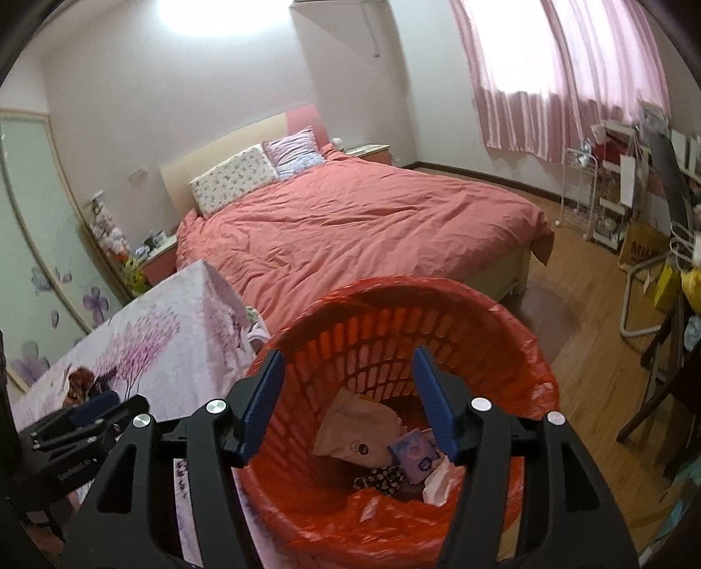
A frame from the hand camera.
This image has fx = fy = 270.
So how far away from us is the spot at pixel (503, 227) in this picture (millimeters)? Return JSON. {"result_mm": 782}
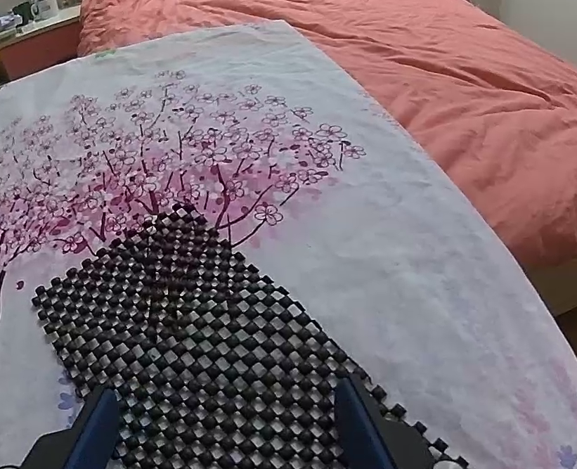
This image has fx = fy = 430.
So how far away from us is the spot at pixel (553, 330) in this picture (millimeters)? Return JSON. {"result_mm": 135}
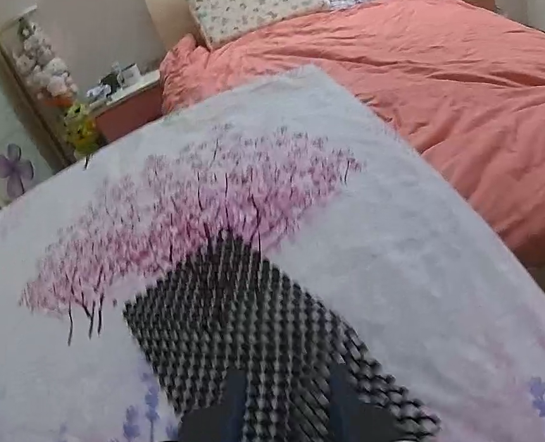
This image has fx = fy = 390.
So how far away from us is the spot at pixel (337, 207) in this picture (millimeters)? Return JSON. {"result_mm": 208}
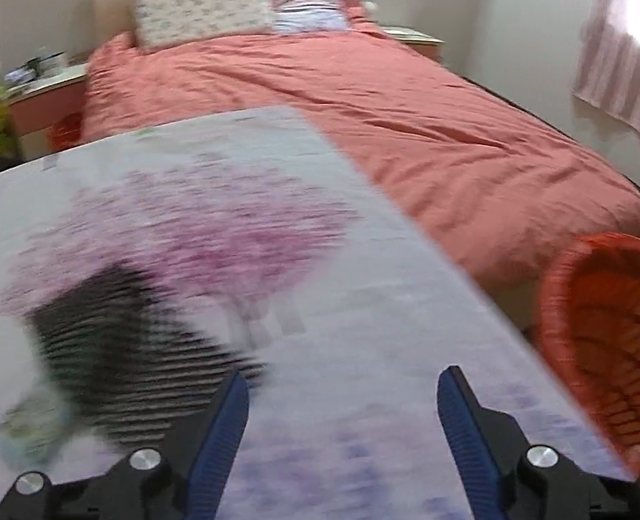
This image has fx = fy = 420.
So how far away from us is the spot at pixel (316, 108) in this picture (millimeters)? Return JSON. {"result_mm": 1120}
